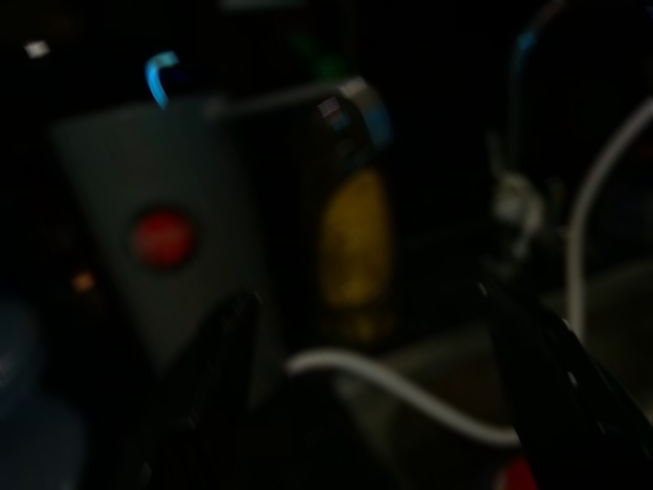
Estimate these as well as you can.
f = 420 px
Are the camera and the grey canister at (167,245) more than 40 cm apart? No.
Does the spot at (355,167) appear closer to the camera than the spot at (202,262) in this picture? No.
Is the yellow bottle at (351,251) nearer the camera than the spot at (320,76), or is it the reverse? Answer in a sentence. Of the yellow bottle at (351,251) and the spot at (320,76), the shallower in depth is the spot at (320,76).
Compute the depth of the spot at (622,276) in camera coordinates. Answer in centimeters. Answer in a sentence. By my estimate, the spot at (622,276) is 48.6 cm from the camera.
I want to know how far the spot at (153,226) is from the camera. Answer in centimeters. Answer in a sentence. The spot at (153,226) lies at roughly 25.7 cm from the camera.
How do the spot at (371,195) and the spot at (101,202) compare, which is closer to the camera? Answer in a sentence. Between the spot at (371,195) and the spot at (101,202), the one closer to the camera is the spot at (101,202).
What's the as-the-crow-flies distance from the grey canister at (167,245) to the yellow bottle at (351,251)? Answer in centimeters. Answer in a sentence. distance from the grey canister at (167,245) to the yellow bottle at (351,251) is roughly 18.6 cm
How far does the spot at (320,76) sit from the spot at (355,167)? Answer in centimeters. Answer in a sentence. A straight line from the spot at (355,167) to the spot at (320,76) would be 8.2 cm long.
